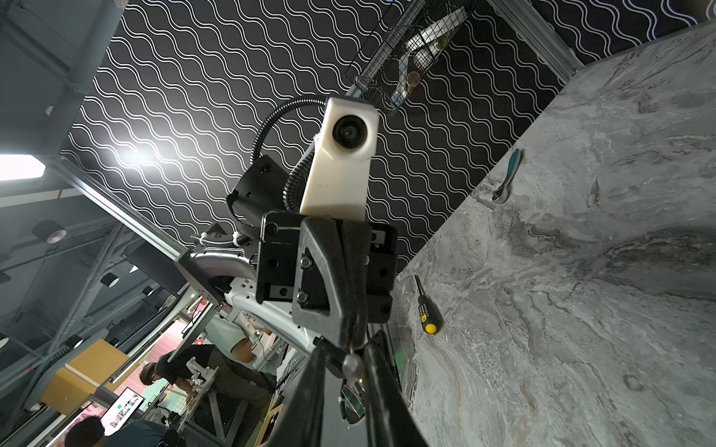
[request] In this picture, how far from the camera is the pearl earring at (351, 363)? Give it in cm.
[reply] 8.3 centimetres
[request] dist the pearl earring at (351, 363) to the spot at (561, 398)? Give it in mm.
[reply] 299 millimetres
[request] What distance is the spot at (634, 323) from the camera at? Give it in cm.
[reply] 24.0 centimetres
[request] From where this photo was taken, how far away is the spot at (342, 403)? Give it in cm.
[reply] 6.7 centimetres
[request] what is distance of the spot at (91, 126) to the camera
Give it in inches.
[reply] 26.9 inches
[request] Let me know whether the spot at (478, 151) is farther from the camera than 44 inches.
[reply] no
